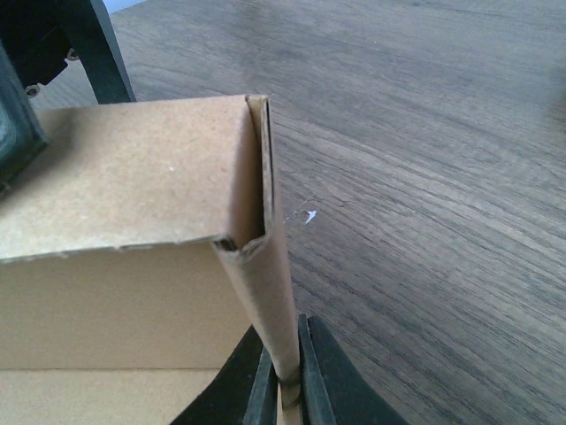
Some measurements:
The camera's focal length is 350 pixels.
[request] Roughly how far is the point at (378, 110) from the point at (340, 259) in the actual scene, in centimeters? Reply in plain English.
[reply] The point at (340, 259) lies at a distance from the point at (378, 110) of about 14.9 centimeters.
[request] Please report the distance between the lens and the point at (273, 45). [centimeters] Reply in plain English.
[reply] The point at (273, 45) appears at a camera distance of 38.4 centimeters.
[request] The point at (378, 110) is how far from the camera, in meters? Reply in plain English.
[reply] In this image, the depth of the point at (378, 110) is roughly 0.279 meters.
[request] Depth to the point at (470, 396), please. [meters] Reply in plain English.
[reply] In camera coordinates, the point at (470, 396) has a depth of 0.138 meters.
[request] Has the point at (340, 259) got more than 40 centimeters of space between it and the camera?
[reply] no
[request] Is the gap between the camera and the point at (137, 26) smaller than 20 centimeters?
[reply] no
